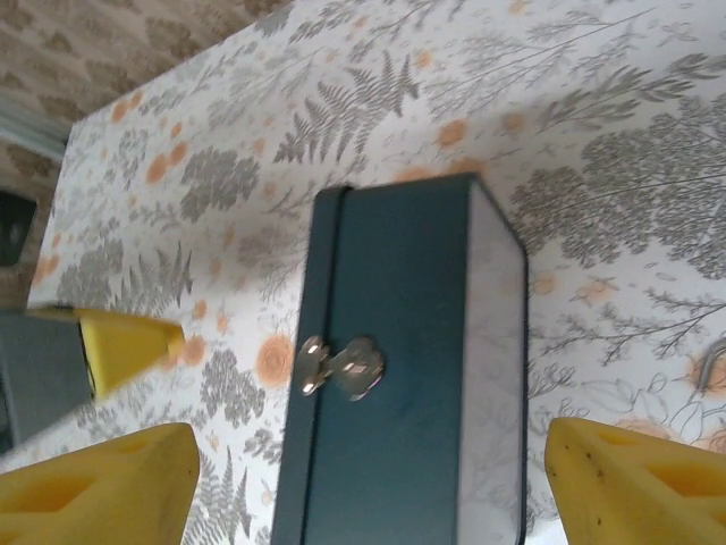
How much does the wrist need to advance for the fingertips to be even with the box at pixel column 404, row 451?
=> ~1.8 in.
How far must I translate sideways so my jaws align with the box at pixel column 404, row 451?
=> Right: 0.5 in.
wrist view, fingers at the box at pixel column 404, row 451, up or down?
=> Down.
